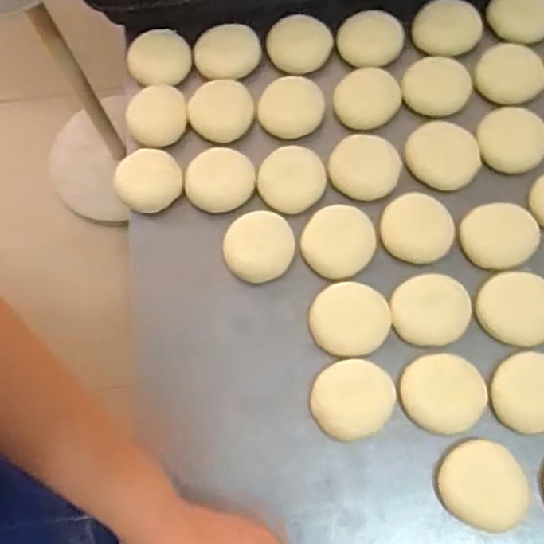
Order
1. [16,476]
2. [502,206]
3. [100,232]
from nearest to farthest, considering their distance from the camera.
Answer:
[16,476] < [502,206] < [100,232]

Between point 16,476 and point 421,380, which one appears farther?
point 421,380

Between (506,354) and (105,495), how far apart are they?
1.145 feet

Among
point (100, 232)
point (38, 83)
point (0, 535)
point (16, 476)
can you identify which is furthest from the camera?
point (38, 83)

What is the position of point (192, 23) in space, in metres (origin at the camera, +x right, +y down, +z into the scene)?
(-0.088, -0.275, 0.688)

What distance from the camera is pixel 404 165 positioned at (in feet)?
1.941

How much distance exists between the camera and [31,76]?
5.644ft

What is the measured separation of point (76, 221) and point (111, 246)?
0.372 feet

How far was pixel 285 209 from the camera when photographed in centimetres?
59.6

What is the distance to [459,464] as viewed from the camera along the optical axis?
484 millimetres

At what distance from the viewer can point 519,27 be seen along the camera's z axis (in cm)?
65.0

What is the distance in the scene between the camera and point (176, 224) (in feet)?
2.007

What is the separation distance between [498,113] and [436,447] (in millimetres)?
327

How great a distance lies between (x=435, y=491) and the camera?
49.5 centimetres

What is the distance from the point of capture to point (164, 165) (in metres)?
0.598

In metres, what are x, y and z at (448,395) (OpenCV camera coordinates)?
(0.146, 0.102, 0.509)

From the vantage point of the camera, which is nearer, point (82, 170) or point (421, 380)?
point (421, 380)

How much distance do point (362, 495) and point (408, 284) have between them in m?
0.183

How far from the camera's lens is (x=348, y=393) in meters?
0.508

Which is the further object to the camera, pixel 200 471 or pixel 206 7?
pixel 206 7

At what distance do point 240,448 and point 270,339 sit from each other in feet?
0.323

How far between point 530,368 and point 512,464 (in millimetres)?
79

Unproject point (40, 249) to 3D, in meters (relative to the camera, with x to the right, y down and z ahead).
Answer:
(-0.550, -0.053, 1.476)
